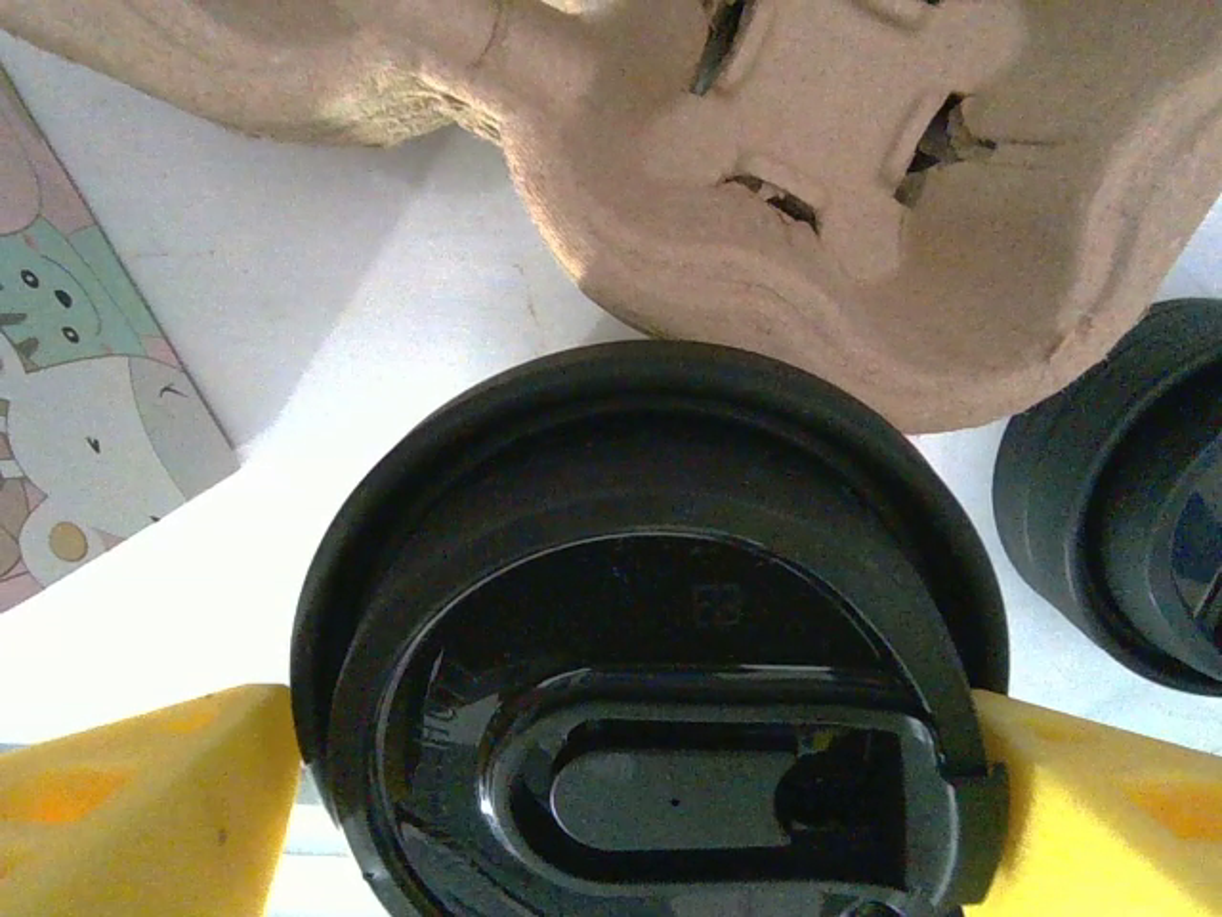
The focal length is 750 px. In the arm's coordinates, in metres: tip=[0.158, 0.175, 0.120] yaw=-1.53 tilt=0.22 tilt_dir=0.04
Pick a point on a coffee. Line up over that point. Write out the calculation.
Coffee: pixel (650, 631)
Spot straight below the gripper: (618, 727)
Offset right in the image ≈ 0.004 m
Offset up in the image ≈ 0.020 m
Image right, in the arm's axes = (cos(yaw), sin(yaw)) = (cos(-1.53), sin(-1.53)) = (0.041, -0.999)
Image up, in the arm's axes = (-sin(yaw), cos(yaw)) = (0.999, 0.041)
Move = offset right × image right + offset up × image up = 0.004 × (0.041, -0.999) + 0.020 × (0.999, 0.041) = (0.020, -0.003) m
Target = tip + move = (0.158, 0.175) + (0.020, -0.003) = (0.178, 0.172) m
Distance to move = √(0.020² + (-0.003)²) = 0.02022 m
Lined up before the move (within 0.02 m)? 0.02022 ≥ 0.02, so no
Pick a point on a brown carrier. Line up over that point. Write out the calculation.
Brown carrier: pixel (802, 191)
Spot straight below the gripper: (618, 727)
Offset right in the image ≈ 0.035 m
Offset up in the image ≈ 0.070 m
Image right, in the arm's axes = (cos(yaw), sin(yaw)) = (cos(-1.53), sin(-1.53)) = (0.041, -0.999)
Image up, in the arm's axes = (-sin(yaw), cos(yaw)) = (0.999, 0.041)
Move = offset right × image right + offset up × image up = 0.035 × (0.041, -0.999) + 0.070 × (0.999, 0.041) = (0.071, -0.032) m
Target = tip + move = (0.158, 0.175) + (0.071, -0.032) = (0.229, 0.143) m
Distance to move = √(0.071² + (-0.032)²) = 0.078 m
Lined up before the move (within 0.02 m)? 0.078 ≥ 0.02, so no
